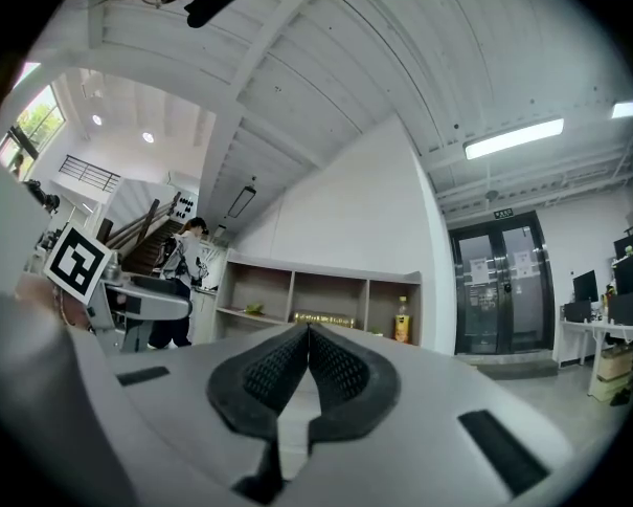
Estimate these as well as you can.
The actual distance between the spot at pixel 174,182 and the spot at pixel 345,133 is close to 538 cm.
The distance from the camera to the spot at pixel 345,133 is 150 cm.
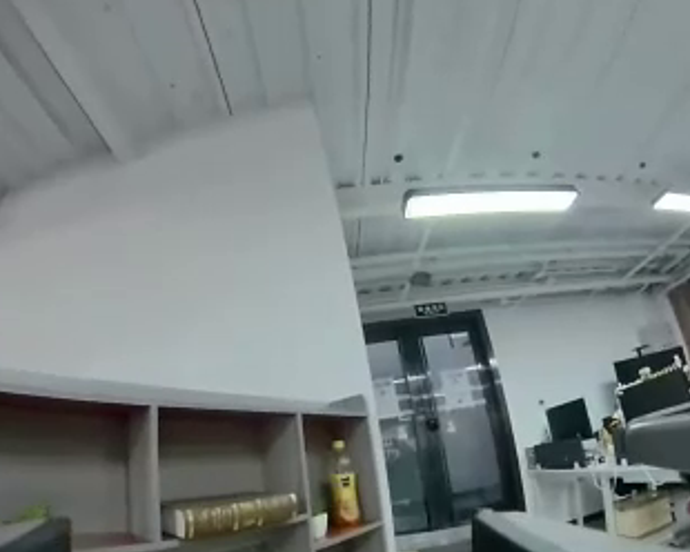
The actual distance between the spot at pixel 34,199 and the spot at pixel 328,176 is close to 169 cm.
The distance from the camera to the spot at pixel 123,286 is 117 cm.
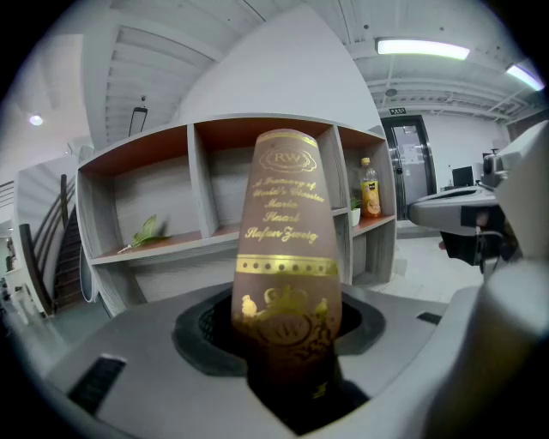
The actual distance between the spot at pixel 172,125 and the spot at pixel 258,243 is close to 27 cm.
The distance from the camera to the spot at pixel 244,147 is 32 cm.
